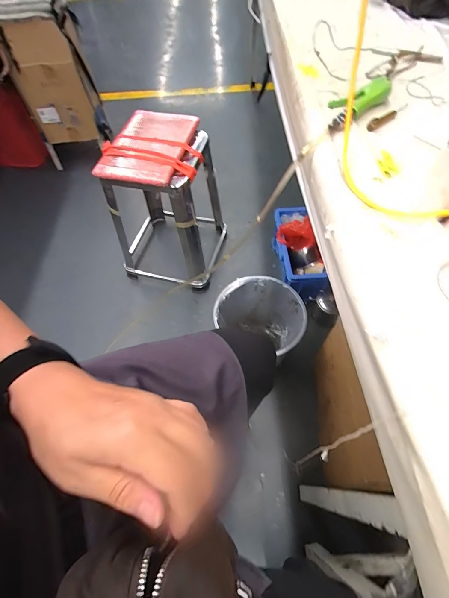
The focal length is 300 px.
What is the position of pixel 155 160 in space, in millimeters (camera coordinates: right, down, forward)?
(-217, -431, 955)

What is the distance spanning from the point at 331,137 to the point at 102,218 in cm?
143.3

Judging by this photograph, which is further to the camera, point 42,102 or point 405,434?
point 42,102

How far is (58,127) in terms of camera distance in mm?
1645

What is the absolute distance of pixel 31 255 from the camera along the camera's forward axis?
5.497 ft

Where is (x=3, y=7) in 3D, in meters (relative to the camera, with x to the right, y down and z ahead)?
(-1.017, -1.338, 1.413)

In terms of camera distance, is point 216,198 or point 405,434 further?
point 216,198

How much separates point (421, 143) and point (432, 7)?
0.52 m

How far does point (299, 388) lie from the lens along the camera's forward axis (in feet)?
3.76

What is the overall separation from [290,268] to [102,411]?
1.06 meters

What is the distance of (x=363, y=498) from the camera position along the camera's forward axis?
44.6 cm

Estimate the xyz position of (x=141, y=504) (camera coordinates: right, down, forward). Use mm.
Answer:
(-48, 118, 169)

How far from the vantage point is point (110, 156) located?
0.96 metres

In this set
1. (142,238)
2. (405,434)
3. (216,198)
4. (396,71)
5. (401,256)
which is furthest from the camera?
(142,238)

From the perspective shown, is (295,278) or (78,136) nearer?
(295,278)

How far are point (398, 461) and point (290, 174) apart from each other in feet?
1.45

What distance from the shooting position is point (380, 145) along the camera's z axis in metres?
0.50

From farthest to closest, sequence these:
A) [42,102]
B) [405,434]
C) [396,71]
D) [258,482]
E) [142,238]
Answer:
[42,102] → [142,238] → [258,482] → [396,71] → [405,434]

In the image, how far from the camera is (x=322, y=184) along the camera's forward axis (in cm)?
48.2

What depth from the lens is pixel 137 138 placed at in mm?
1019

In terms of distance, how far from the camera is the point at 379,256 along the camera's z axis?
1.234 feet

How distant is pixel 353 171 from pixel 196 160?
0.66 meters

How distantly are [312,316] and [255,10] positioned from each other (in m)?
1.34
